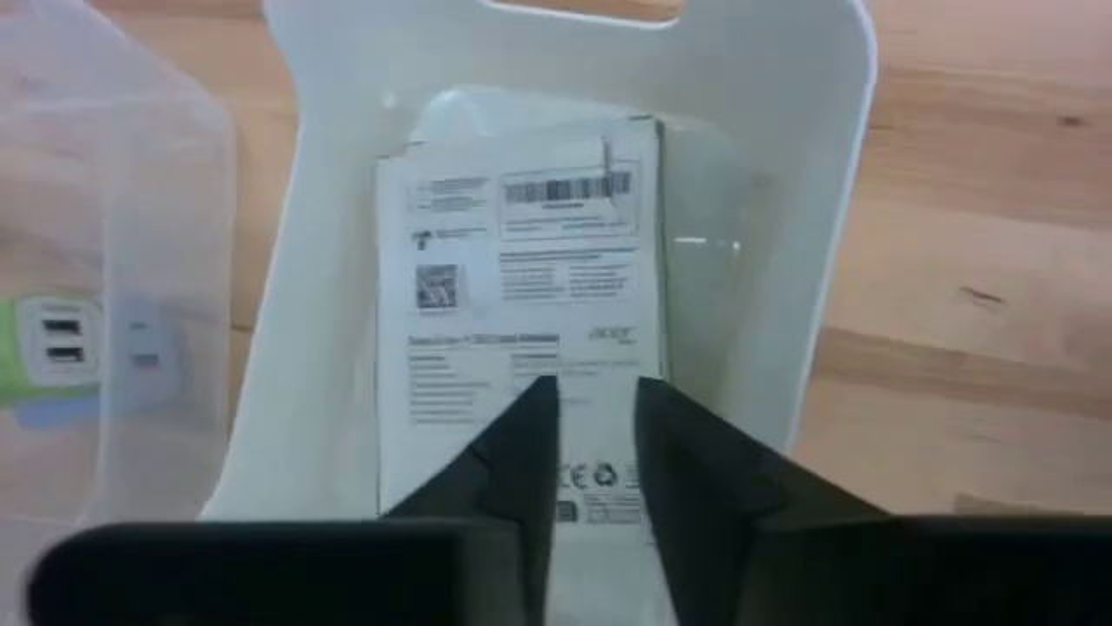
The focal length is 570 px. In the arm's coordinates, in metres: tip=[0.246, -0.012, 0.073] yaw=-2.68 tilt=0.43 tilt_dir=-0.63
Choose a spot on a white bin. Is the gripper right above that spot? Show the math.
White bin: pixel (117, 157)
Going straight down, the gripper lands at: (628, 386)
Gap right in the picture ~ -0.211 m
Gap up in the picture ~ 0.085 m
Picture right, in the arm's axes = (cos(yaw), sin(yaw)) = (cos(-2.68), sin(-2.68)) = (-0.895, -0.445)
Picture up, in the arm's axes = (-sin(yaw), cos(yaw)) = (0.445, -0.895)
Move = gap right * picture right + gap up * picture up = -0.211 * (-0.895, -0.445) + 0.085 * (0.445, -0.895) = (0.227, 0.018) m
Goal = tip + move = (0.246, -0.012) + (0.227, 0.018) = (0.473, 0.006) m
Length of the move = sqrt(0.227**2 + 0.018**2) = 0.228 m
Lined up (within 0.02 m)? 0.228 >= 0.02, so no
